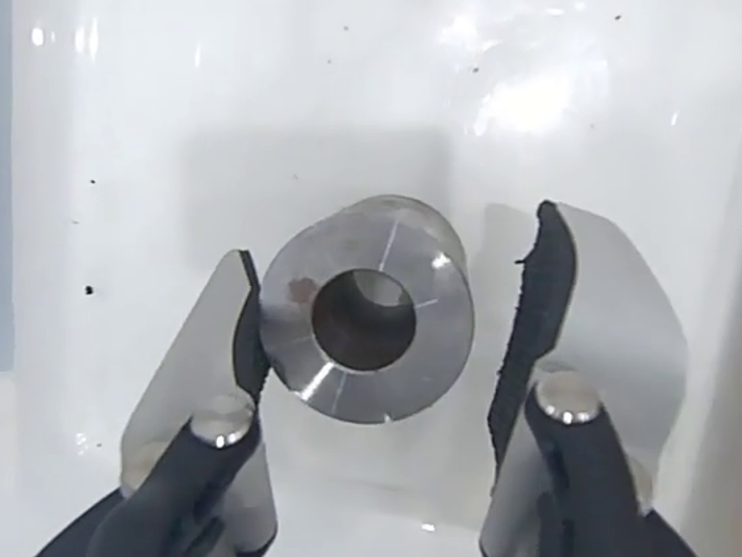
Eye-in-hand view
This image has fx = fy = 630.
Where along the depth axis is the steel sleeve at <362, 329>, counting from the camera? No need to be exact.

12 cm

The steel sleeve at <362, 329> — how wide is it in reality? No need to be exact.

4 cm

